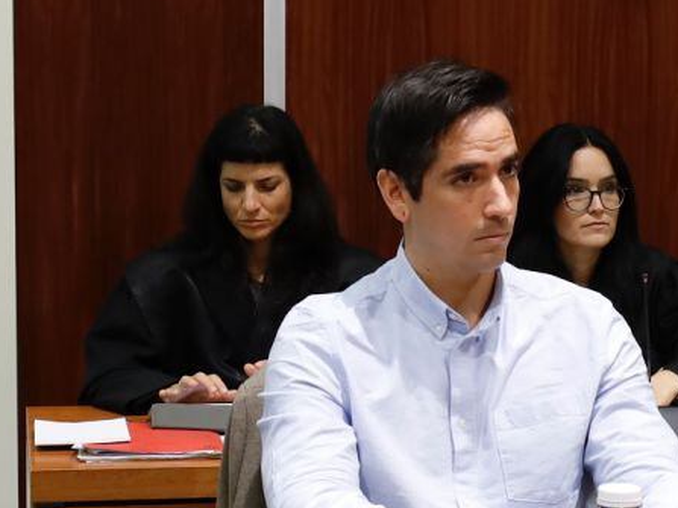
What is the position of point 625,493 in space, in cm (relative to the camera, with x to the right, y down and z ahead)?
(29, 25, 173)

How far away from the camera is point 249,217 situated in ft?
13.4

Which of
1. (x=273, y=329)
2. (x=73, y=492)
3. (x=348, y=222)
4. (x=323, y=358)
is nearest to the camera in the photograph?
(x=323, y=358)

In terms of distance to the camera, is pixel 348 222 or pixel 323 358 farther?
pixel 348 222

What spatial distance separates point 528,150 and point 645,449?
7.50ft

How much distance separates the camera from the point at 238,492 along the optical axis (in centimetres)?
247

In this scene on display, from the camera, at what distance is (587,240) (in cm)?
420

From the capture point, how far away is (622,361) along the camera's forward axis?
2.49m

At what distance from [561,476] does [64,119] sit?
96.6 inches

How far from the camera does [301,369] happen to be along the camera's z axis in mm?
2387

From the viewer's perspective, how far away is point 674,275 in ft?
14.2

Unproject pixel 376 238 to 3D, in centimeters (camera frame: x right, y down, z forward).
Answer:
(11, -4, 475)

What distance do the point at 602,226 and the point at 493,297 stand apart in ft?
5.71

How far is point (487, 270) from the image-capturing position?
8.20 feet

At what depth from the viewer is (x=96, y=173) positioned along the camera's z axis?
458cm

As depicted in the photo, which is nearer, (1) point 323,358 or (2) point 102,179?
(1) point 323,358

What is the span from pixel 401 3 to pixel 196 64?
583 mm

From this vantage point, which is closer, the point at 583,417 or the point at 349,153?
the point at 583,417

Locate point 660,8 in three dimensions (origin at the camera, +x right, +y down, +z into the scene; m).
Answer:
(0.90, -0.69, 4.75)

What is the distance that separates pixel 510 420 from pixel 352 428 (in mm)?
228

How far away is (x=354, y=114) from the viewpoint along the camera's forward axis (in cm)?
467

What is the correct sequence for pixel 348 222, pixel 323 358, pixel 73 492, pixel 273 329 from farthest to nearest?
pixel 348 222 → pixel 273 329 → pixel 73 492 → pixel 323 358

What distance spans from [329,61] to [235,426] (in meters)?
2.33
